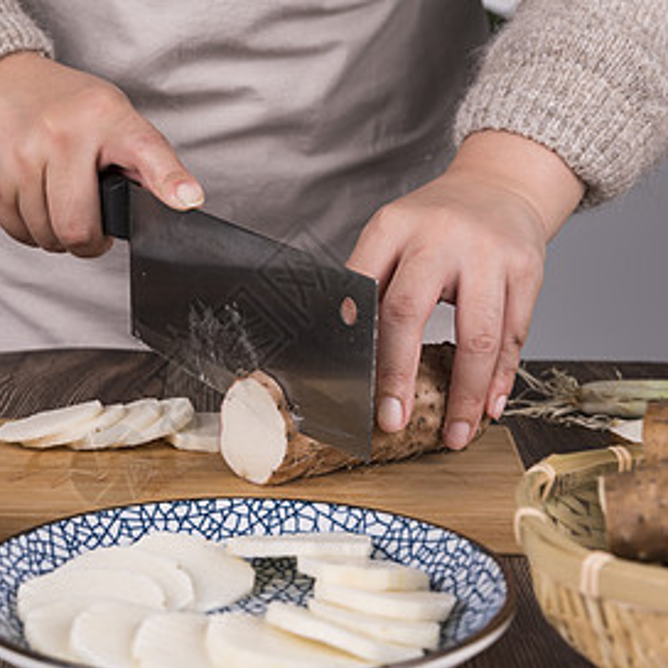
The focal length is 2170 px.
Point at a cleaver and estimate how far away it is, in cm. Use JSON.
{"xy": [251, 310], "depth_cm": 94.6}
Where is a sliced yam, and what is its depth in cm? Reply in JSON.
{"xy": [300, 455], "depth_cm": 96.5}
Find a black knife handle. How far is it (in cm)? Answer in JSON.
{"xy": [116, 205], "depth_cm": 101.6}
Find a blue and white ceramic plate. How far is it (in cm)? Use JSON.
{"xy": [273, 583], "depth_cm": 83.4}
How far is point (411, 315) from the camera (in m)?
0.926
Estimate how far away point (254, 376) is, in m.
0.980
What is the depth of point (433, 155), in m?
1.244
